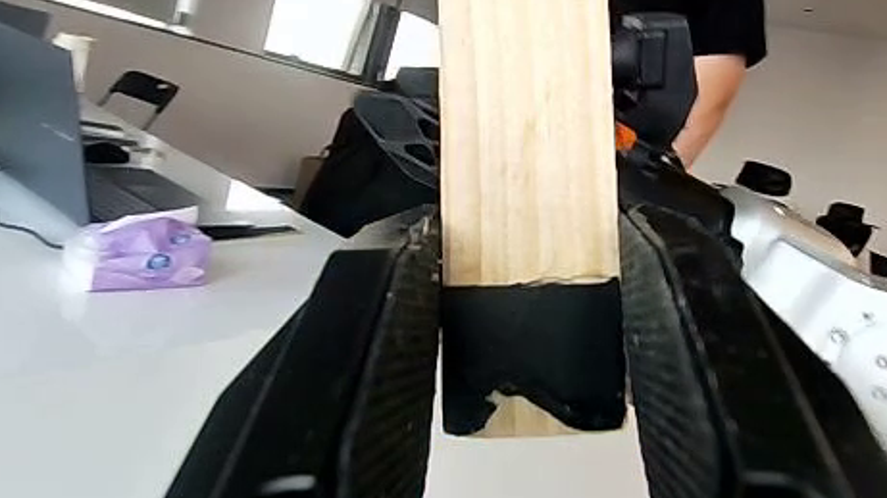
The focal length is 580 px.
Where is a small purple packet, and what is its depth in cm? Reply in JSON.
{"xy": [156, 249], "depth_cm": 65.2}
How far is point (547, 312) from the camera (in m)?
0.093
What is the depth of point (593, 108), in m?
0.098
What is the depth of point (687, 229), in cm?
8.1
